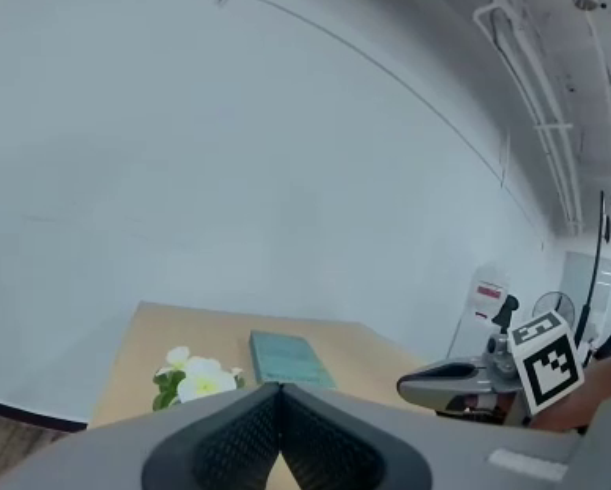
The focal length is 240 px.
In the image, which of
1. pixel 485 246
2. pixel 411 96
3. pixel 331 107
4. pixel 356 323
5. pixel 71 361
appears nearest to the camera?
pixel 71 361

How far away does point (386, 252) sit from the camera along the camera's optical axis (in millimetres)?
1248

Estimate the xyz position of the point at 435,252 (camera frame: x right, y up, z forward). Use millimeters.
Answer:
(842, -36, 1477)

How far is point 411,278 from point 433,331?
58.0 cm

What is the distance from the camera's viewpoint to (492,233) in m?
1.925

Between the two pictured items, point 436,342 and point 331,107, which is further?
point 436,342

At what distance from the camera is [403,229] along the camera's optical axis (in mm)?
1299

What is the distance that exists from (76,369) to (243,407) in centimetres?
106.5

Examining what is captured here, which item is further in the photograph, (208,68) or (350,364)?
(208,68)

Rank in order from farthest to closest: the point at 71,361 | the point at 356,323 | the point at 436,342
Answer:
the point at 436,342
the point at 356,323
the point at 71,361

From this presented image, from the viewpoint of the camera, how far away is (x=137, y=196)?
0.688 metres

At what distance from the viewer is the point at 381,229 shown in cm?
121.3

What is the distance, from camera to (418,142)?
1.303m

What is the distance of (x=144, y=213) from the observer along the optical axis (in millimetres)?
703

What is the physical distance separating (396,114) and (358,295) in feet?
3.221

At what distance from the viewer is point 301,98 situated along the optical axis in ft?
3.095

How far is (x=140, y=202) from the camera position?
695mm

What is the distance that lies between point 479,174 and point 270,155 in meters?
1.739

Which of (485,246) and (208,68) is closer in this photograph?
(208,68)

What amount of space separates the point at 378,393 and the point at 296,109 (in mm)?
1035

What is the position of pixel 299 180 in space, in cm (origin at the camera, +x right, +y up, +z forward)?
(-2.0, 26.5, 97.0)

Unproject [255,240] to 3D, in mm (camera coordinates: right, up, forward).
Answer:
(-189, 20, 902)

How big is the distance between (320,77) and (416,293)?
4.221ft
